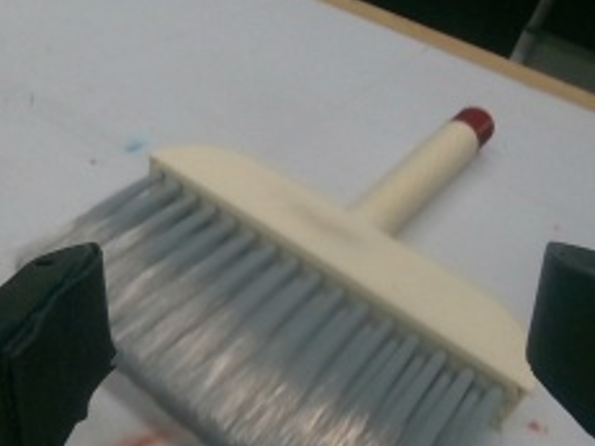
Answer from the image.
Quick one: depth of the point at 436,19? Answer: It's 1807 mm away.
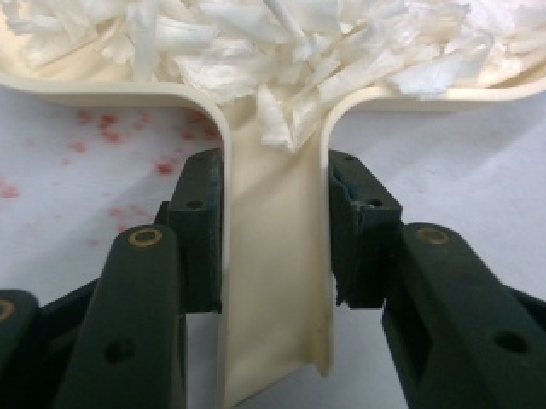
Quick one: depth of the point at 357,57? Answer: It's 92 mm away.
